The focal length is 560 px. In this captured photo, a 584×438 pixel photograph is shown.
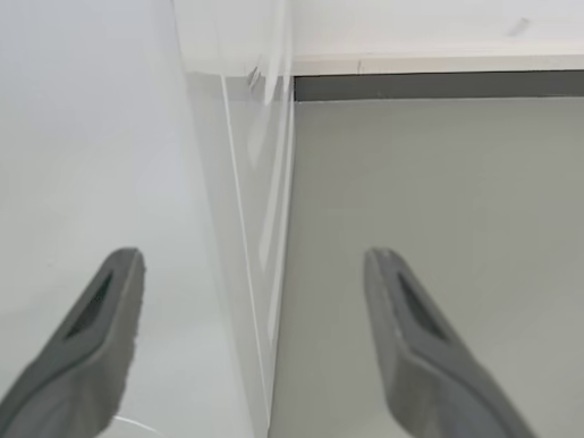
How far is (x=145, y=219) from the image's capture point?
231mm

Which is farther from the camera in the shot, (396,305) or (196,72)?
(196,72)

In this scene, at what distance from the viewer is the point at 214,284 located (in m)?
0.262

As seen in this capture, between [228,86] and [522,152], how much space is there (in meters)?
0.606

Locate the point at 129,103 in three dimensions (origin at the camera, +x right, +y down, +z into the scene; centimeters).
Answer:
(-5.6, -4.0, 19.0)

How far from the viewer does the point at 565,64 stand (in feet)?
2.596

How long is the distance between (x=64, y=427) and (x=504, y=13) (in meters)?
0.811

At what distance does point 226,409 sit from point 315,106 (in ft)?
1.964

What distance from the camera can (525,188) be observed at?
714mm

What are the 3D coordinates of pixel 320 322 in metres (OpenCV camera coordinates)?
(0.028, 0.109, 0.590)

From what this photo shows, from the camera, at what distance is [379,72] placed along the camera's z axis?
32.57 inches

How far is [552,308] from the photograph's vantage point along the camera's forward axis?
59.0 centimetres

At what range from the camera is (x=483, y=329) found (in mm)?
576

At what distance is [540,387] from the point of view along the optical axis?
52.8 centimetres

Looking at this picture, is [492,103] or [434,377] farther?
[492,103]

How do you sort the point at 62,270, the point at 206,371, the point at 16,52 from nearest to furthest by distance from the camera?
the point at 16,52
the point at 62,270
the point at 206,371

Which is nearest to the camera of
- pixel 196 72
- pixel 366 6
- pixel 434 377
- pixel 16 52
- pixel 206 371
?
pixel 434 377

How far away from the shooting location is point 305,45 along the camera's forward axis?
0.816m

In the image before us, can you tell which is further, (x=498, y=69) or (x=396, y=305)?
(x=498, y=69)

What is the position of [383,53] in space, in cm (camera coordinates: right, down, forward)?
(12.8, -23.5, 81.3)

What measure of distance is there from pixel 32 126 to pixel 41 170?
2.1 centimetres

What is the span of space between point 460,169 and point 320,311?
0.942ft

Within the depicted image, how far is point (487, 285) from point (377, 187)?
0.191m
